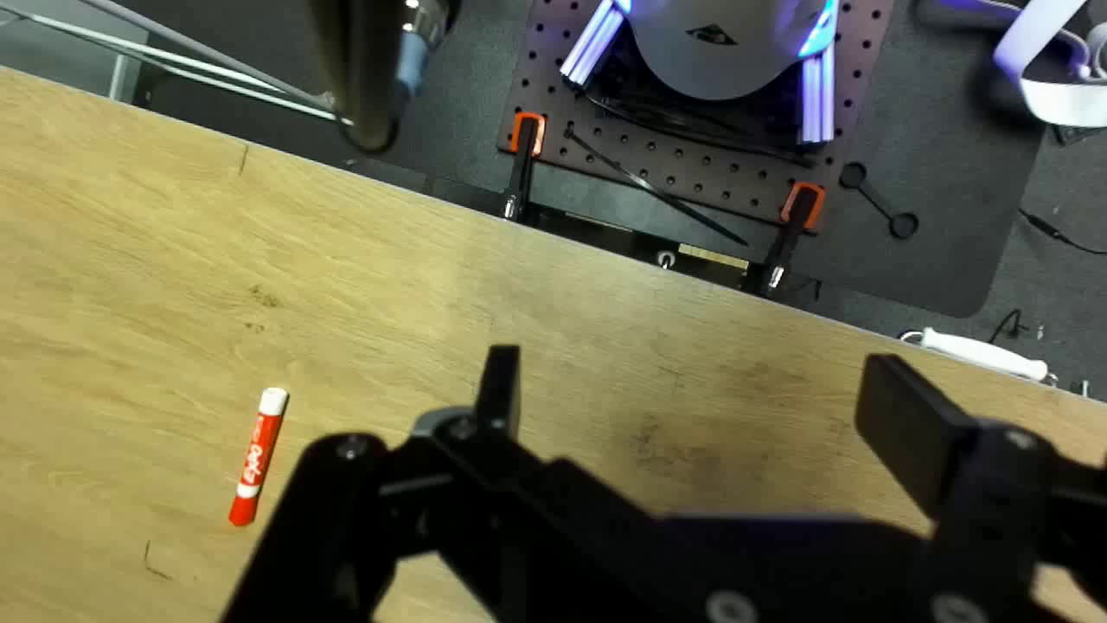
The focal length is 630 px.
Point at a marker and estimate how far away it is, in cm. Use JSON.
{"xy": [274, 396], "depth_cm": 53.0}
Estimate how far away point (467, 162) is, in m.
0.62
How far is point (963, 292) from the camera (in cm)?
56.8
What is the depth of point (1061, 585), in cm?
47.5
